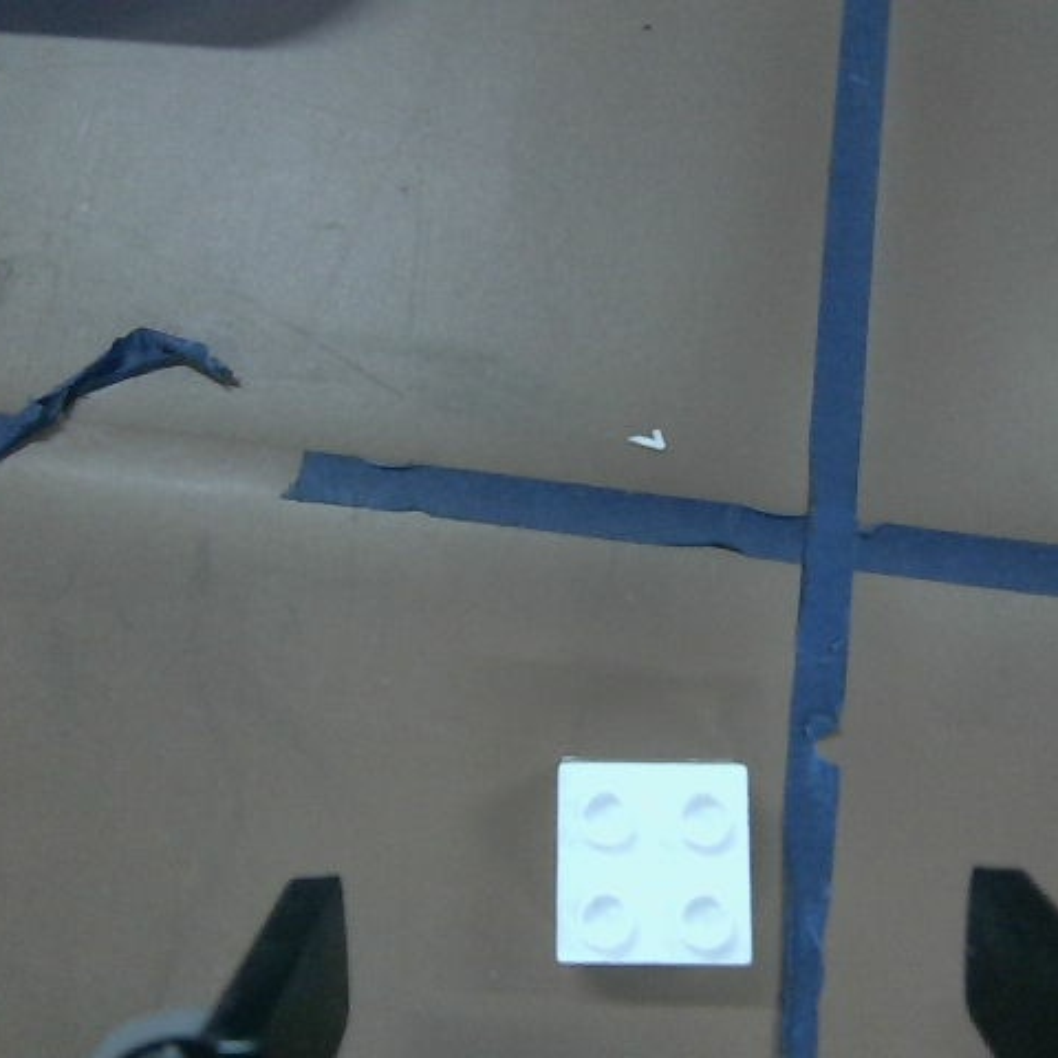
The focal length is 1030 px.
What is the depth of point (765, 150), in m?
0.212
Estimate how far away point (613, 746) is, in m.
0.190
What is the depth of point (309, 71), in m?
0.215
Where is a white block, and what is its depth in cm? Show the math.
Location: (651, 836)
Opposite edges: (654, 763), (654, 964)
Size in pixels = 964 - 763 = 201 px
Real size ~ 3.1 cm
Distance = focal length * real size / size in pixels = 1030 * 3.1 / 201 = 15.9 cm
